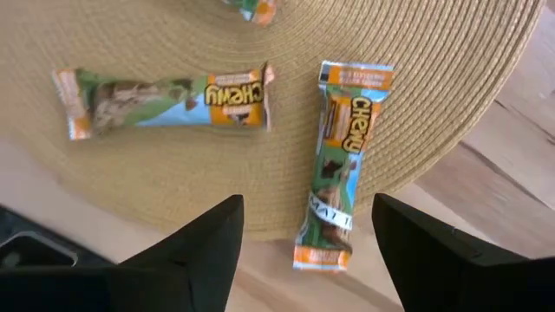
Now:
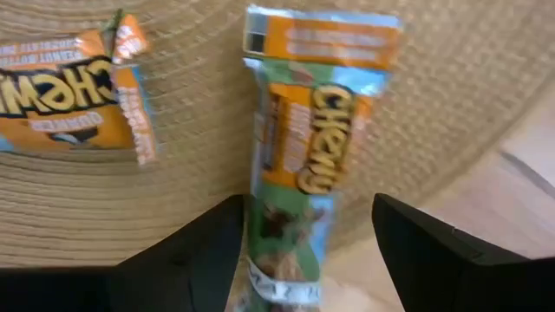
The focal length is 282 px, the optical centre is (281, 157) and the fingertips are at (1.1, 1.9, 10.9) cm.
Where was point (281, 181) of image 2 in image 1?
[334, 145]
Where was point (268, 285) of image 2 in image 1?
[323, 209]
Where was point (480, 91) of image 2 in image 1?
[444, 105]
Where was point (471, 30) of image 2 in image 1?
[434, 74]
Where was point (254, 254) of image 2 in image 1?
[316, 189]
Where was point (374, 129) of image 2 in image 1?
[382, 123]
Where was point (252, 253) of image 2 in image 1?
[315, 187]
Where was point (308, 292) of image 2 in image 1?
[345, 220]
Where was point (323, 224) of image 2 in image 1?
[355, 170]
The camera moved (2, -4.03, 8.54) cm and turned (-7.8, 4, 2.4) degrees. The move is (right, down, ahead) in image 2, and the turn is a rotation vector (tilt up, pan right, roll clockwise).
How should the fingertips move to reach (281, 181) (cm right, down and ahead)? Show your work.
In image 1: (334, 145)
Lens distortion: small
With the camera's turn undone = (334, 145) rotated by (7.8, -4, -2.4) degrees = (313, 105)
Disparity in y = 105 - 181 = -76 px
Pixels from centre = 105 - 157 = -52 px
Depth = (focal length * move down - pixels from centre * move ahead) / disparity = (282 * (-4.03) - (-52) * 8.54) / (-76) = (-1136.46 - (-444.08)) / (-76) = -692.38 / (-76) = 9.1 cm
Right of the camera = (x - centre x) * depth / focal length = (281 - 281) * 9.1 / 282 = 0.0 cm
Down from the camera = (y - centre y) * depth / focal length = (181 - 157) * 9.1 / 282 = 0.8 cm
Offset = (right, down, depth) - fingertips = (0.0, 0.8, 9.1) - (1.1, 1.9, 10.9) = (-1.1, -1.1, -1.8) cm
Between the fingers? maybe
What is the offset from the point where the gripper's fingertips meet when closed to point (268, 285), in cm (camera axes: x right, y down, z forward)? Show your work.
In image 1: (323, 209)
Lens distortion: small
With the camera's turn undone = (323, 209) rotated by (7.8, -4, -2.4) degrees = (304, 168)
Disparity in y = 168 - 285 = -117 px
Pixels from centre = 168 - 157 = 11 px
Depth = (focal length * move down - pixels from centre * move ahead) / disparity = (282 * (-4.03) - 11 * 8.54) / (-117) = (-1136.46 - 93.94) / (-117) = -1230.4 / (-117) = 10.5 cm
Right of the camera = (x - centre x) * depth / focal length = (268 - 281) * 10.5 / 282 = -0.5 cm
Down from the camera = (y - centre y) * depth / focal length = (285 - 157) * 10.5 / 282 = 4.8 cm
Offset = (right, down, depth) - fingertips = (-0.5, 4.8, 10.5) - (1.1, 1.9, 10.9) = (-1.6, 2.9, -0.4) cm
Between the fingers? no
